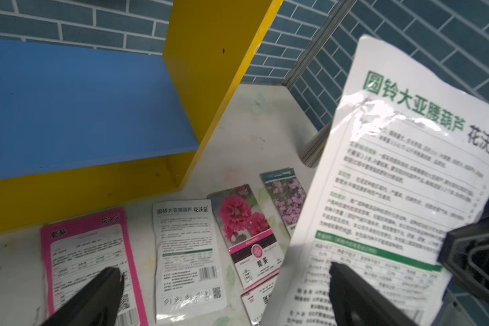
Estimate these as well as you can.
1. By how much, and which way, is the white packet at (189, 278) off to the side of the gripper?
[A] right: 2.2 in
[B] left: 2.2 in
B
2. Would the hand remain short of the white packet at (189, 278) following a 10 in forward move along its axis?
[A] Yes
[B] No
B
